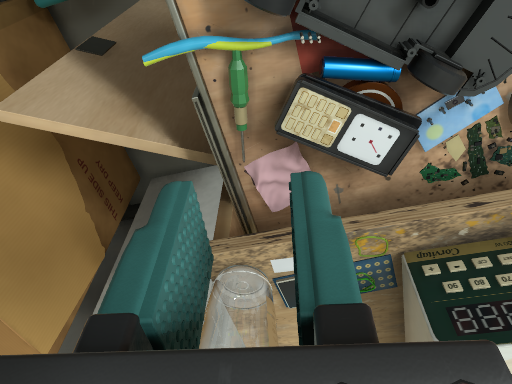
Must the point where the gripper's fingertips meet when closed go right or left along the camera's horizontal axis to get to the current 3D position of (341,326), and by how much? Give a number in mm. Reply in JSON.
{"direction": "right", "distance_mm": 19}

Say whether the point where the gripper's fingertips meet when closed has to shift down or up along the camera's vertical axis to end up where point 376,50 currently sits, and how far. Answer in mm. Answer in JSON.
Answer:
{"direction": "up", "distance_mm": 108}

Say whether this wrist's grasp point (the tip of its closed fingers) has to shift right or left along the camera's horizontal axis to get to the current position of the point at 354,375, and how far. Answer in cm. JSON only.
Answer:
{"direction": "right", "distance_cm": 1.8}

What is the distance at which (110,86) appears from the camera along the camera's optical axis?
449 mm

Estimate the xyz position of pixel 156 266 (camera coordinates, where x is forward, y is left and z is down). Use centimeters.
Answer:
(9.2, 2.5, 1.8)

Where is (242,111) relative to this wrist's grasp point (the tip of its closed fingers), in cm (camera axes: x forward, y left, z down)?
(17.2, 0.8, -7.5)

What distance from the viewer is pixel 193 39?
272 millimetres

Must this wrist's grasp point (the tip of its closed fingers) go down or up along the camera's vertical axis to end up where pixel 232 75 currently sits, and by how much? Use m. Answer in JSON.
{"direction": "up", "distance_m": 0.098}

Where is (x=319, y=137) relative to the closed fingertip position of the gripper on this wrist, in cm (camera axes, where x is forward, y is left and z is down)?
(16.5, -5.3, -5.3)

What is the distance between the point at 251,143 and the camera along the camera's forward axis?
1.096 feet

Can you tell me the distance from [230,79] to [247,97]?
0.79 inches

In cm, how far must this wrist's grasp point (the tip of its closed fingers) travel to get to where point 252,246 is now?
17.5

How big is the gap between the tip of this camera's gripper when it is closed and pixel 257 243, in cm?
17.6

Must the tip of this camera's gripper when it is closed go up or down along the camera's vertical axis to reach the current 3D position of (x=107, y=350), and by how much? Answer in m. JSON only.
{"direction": "down", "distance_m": 0.021}

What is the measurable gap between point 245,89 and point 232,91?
0.010m

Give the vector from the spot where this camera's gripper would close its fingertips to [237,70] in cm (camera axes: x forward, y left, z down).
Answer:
(15.0, 1.1, -10.1)

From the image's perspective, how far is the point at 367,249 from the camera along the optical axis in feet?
0.977

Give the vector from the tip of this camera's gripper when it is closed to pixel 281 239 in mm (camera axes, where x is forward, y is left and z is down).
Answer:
(169, -23, 28)

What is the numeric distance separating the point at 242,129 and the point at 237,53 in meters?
0.062

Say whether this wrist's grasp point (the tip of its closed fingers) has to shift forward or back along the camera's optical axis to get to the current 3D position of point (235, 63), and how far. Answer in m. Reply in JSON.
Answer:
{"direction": "forward", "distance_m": 0.149}
